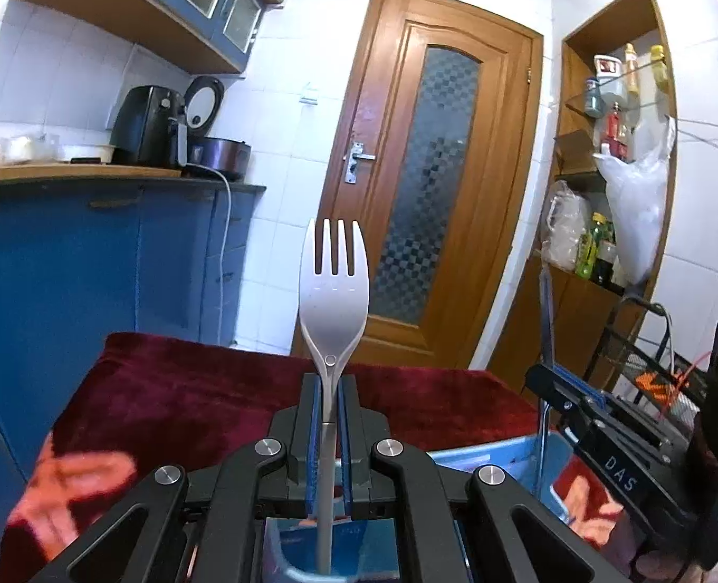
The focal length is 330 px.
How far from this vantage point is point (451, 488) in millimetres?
69

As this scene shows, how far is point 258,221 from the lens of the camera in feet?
4.567

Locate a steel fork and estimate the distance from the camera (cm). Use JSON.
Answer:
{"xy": [333, 281], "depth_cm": 13.1}

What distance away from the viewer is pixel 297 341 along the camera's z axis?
4.978ft

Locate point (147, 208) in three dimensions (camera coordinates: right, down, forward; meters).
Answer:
(-0.489, -0.199, 0.631)

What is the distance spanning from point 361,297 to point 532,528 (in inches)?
3.99

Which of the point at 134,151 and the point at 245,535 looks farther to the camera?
the point at 134,151

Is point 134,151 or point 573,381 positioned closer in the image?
point 573,381

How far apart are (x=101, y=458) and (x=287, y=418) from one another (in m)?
0.212

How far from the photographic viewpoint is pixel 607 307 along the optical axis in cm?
73.2

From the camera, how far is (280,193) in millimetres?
1357

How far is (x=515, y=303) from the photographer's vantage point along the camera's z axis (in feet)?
4.166

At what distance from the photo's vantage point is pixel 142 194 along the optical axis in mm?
595

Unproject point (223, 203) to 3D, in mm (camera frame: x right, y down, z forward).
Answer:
(-466, -311, 1036)

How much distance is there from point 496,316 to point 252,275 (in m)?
1.162

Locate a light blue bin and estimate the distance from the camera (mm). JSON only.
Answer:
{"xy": [514, 457], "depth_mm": 175}

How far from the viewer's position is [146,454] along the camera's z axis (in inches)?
7.72

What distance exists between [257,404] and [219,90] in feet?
4.593
